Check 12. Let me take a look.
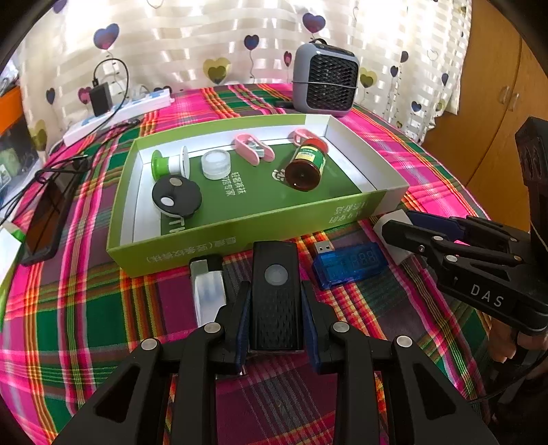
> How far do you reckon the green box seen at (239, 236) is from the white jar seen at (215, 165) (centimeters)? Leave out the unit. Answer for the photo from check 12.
8.4
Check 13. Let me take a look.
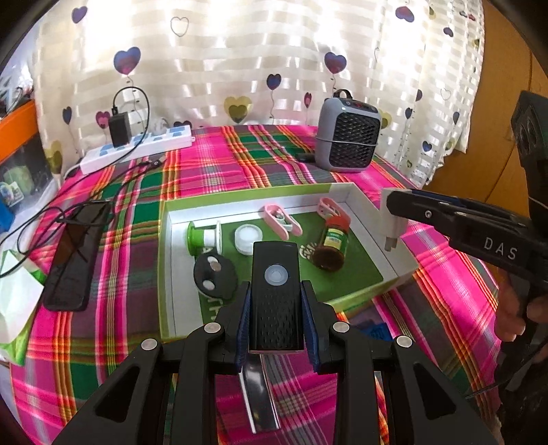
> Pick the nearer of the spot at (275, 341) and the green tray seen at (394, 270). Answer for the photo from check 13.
spot at (275, 341)
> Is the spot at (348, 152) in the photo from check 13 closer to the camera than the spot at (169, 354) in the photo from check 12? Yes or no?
No
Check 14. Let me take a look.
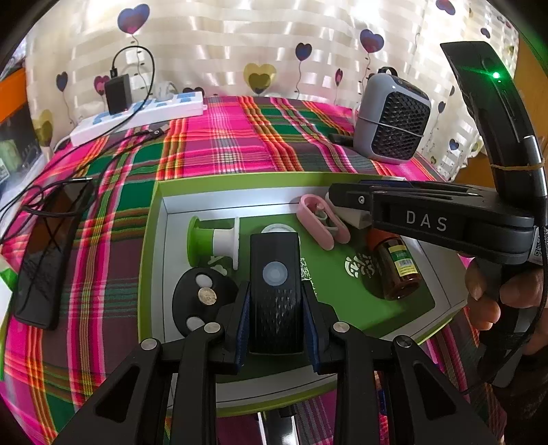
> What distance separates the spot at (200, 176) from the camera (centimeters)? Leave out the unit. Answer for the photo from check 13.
29.2
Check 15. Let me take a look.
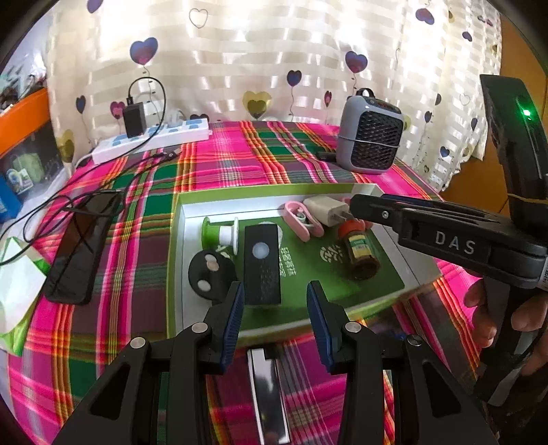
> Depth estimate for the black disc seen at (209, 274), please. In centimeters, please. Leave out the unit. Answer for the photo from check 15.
14.8
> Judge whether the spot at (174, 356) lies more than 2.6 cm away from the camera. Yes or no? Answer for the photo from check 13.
Yes
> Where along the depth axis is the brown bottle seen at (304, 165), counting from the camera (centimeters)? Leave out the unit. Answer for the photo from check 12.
16.5
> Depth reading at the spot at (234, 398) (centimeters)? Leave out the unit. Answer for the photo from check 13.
11.7
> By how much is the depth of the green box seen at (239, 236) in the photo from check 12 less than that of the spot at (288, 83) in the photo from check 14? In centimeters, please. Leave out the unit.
25.1
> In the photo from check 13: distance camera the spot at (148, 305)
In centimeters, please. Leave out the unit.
15.6
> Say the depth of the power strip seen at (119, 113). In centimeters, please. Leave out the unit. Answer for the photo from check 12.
27.8
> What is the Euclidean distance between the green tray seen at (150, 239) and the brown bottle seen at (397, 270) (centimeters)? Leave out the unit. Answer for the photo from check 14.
15.7
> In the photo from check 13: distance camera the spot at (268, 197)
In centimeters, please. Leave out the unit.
24.2
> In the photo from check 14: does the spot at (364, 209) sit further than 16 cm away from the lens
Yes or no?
No
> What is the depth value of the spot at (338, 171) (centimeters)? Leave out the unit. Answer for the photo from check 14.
23.8
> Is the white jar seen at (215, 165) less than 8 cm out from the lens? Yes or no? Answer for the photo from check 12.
No
